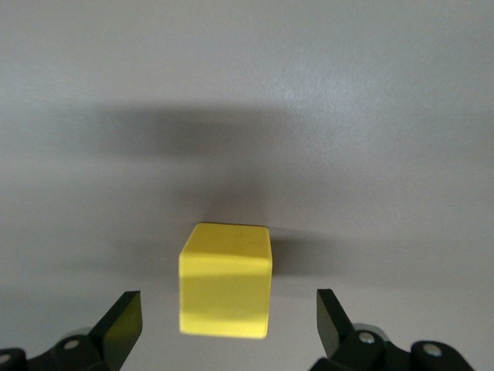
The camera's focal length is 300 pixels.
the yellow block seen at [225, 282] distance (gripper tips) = 7 mm
